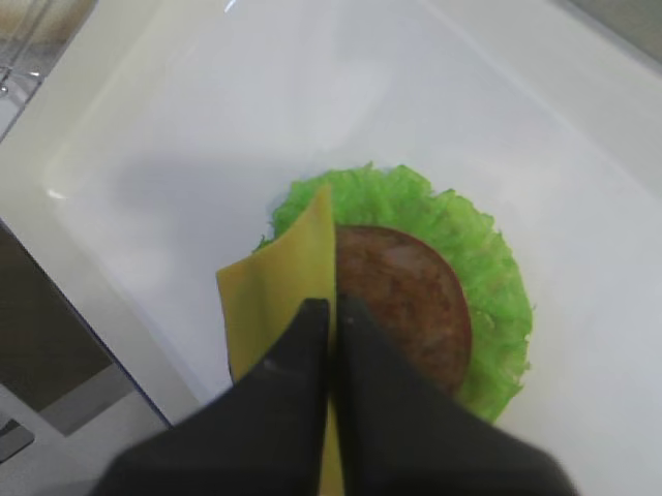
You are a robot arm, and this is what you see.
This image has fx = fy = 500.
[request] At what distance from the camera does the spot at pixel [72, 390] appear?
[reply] 24.9 inches.
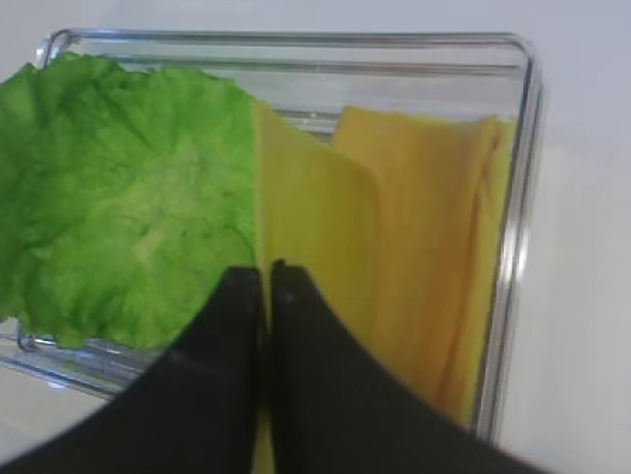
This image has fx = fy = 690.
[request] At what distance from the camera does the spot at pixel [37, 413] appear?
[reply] 13.1 inches.
